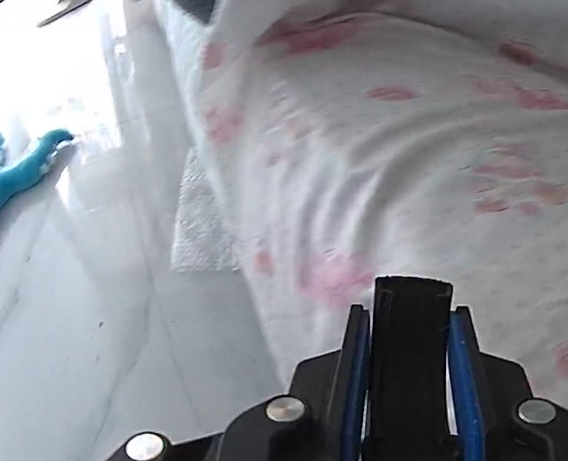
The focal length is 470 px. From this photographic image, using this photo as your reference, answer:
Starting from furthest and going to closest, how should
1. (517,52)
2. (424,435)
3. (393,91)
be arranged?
(517,52)
(393,91)
(424,435)

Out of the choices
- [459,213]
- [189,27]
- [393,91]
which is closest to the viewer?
[459,213]

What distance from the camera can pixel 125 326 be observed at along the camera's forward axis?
683 mm

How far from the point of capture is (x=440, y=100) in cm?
27.1

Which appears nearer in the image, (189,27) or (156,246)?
(189,27)

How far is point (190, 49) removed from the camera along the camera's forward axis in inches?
21.68

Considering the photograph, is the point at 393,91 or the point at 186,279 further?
the point at 186,279

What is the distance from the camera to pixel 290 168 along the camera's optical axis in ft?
0.990

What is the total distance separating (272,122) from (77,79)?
1.018m

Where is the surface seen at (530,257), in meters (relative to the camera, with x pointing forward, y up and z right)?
(0.193, -0.013, 0.110)

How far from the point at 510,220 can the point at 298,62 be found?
0.641 ft

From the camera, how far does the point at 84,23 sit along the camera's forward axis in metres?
1.338

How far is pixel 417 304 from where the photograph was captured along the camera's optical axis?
0.113 meters

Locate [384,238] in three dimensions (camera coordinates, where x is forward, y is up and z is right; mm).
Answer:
(235, -4, 51)

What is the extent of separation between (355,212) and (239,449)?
0.189m

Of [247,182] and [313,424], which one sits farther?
[247,182]

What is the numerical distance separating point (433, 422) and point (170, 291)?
65.8cm

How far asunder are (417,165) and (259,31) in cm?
15.4

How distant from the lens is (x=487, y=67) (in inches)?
12.17

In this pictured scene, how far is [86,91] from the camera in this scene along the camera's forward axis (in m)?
1.081

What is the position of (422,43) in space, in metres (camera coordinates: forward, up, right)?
(0.326, 0.142, 0.100)

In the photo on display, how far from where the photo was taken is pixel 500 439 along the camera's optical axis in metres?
0.071

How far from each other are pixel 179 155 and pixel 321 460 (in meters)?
0.883
